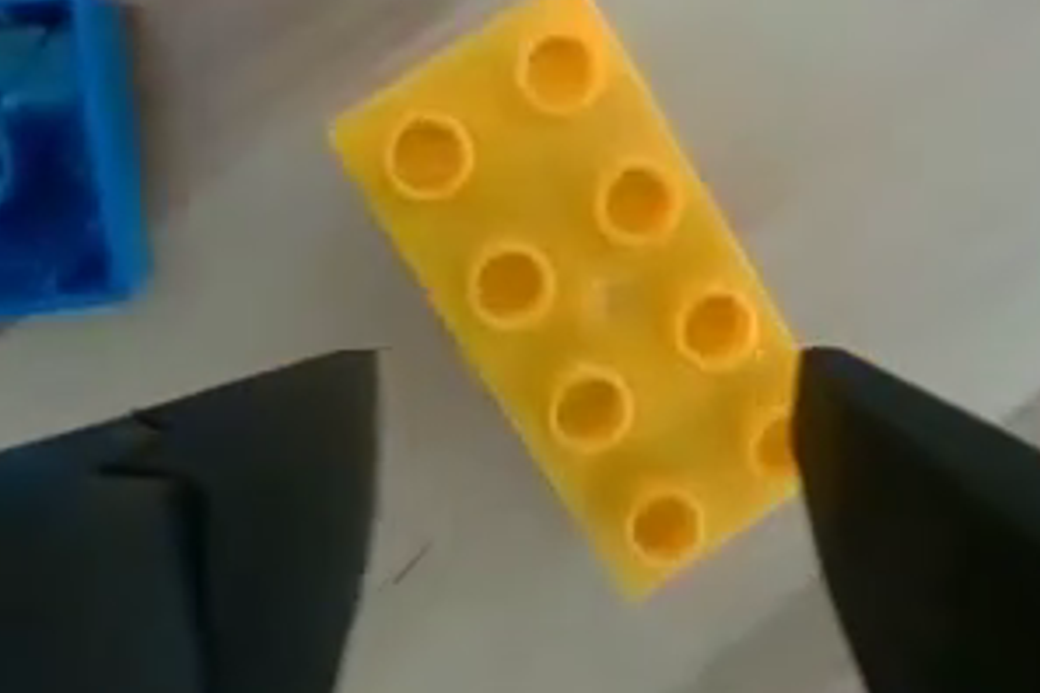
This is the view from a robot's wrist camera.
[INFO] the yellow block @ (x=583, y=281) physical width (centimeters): 3.4
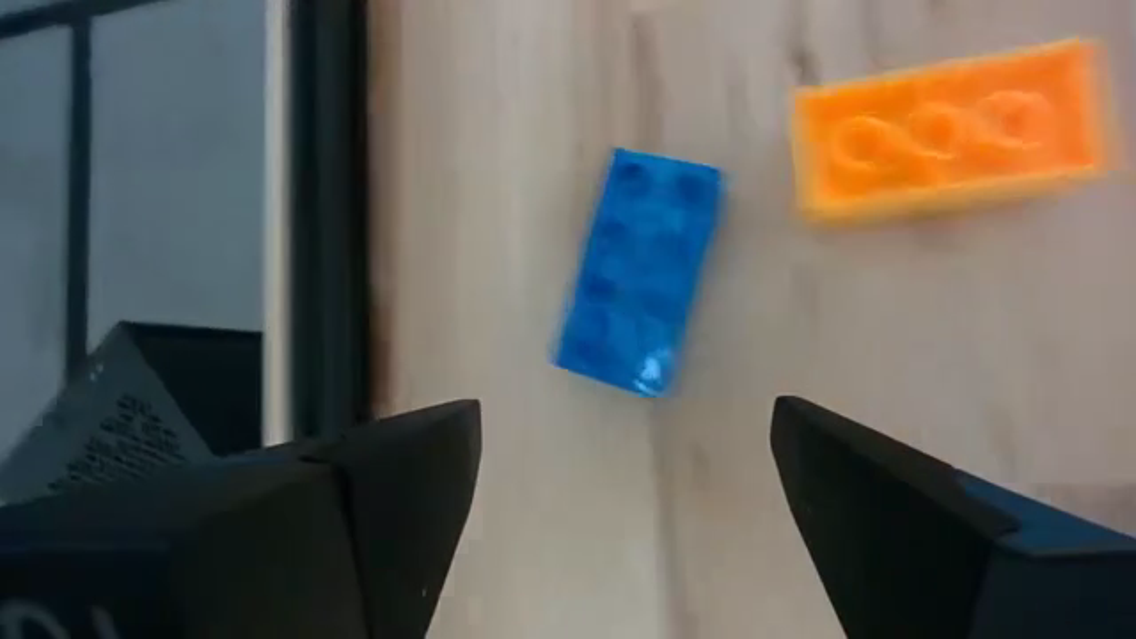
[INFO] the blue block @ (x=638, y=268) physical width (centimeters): 3.0
